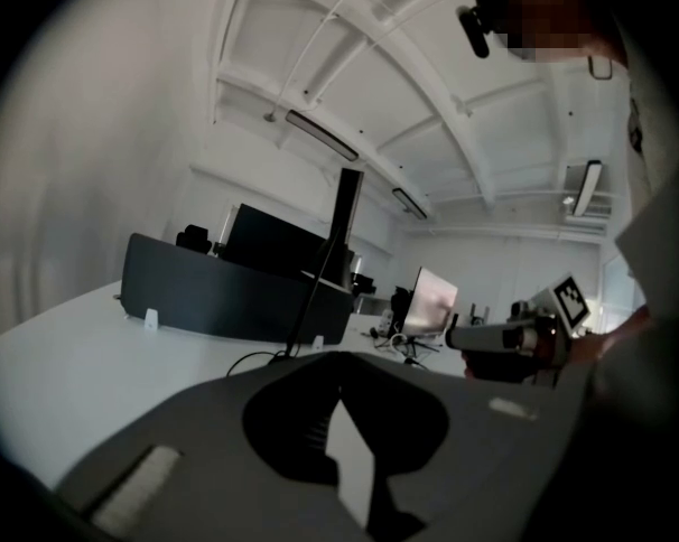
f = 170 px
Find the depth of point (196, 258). around 40.1cm
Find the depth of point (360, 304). around 451.9cm
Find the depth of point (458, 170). around 258.9cm
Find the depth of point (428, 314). around 92.8cm
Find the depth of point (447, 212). around 402.1cm
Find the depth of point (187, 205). around 226.4cm
